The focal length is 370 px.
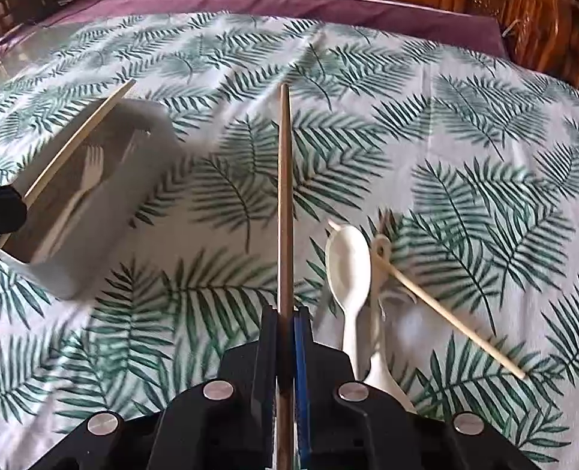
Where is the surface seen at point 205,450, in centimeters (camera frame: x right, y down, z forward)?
(-1.7, 4.3, 6.4)

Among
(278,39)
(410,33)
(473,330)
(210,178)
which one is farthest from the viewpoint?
(410,33)

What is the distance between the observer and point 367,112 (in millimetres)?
407

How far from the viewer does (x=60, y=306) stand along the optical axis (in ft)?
0.872

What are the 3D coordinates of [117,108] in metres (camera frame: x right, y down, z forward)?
(-0.189, -0.139, 0.360)

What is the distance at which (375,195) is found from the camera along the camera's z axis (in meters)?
0.328

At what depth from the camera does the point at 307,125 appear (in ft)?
1.285

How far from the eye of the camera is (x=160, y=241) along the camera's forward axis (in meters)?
0.303

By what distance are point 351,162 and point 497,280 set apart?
177mm

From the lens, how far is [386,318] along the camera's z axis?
0.256m

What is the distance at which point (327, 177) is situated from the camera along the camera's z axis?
1.126ft

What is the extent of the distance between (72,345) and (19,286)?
97mm

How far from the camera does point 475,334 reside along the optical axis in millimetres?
239

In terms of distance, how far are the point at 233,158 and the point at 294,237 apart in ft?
0.382

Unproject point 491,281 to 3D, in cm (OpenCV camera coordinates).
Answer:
(16.5, 3.9, 26.9)

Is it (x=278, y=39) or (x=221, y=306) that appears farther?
(x=278, y=39)

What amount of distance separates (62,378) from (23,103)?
0.515 meters

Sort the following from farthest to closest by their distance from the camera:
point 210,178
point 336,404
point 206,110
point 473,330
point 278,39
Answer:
point 278,39 > point 206,110 > point 210,178 > point 473,330 > point 336,404

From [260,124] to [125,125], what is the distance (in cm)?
15.3

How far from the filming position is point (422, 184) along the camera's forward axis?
335 millimetres

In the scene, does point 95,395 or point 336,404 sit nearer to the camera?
point 336,404

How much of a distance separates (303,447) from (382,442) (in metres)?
0.017

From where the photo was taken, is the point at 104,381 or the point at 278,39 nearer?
the point at 104,381
